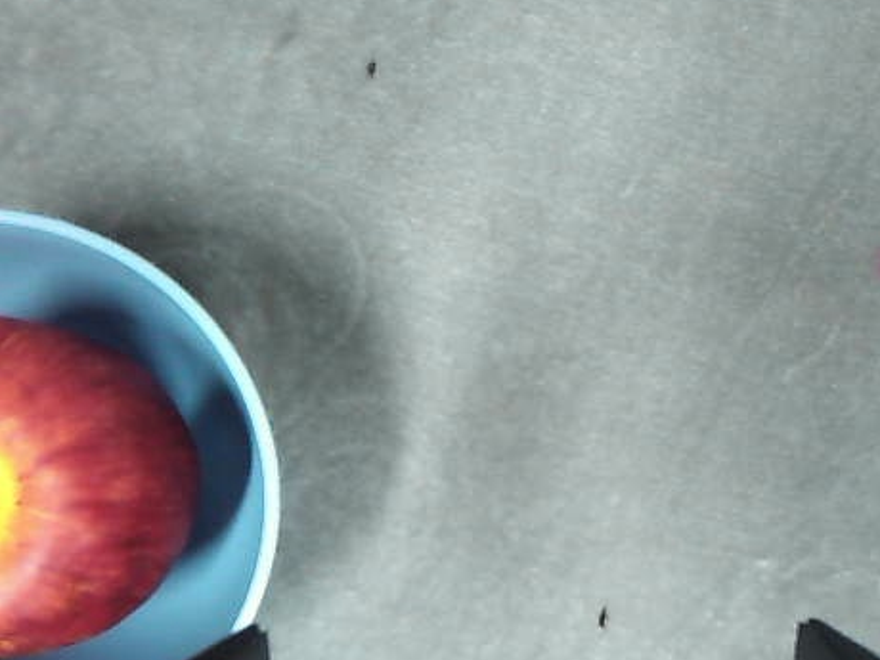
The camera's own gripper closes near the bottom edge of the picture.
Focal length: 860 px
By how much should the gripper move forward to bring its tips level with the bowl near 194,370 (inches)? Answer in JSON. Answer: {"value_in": 4.4}
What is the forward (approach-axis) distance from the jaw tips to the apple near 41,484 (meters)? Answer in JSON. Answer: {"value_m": 0.048}
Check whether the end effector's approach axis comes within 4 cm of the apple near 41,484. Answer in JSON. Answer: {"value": false}
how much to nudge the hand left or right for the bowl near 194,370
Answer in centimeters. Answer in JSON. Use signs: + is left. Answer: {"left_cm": 8.9}
